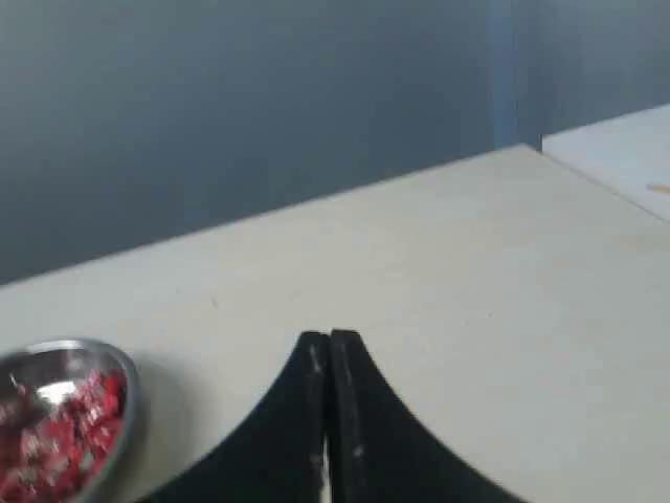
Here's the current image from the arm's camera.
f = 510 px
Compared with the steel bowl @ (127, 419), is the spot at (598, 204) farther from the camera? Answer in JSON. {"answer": true}
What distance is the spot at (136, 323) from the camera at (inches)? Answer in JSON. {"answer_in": 20.3}
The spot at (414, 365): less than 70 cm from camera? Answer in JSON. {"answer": true}
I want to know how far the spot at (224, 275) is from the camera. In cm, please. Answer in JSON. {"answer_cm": 55.8}
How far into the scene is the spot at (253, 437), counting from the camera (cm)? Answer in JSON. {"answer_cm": 7.3}
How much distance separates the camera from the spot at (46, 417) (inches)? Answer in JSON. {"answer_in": 16.1}
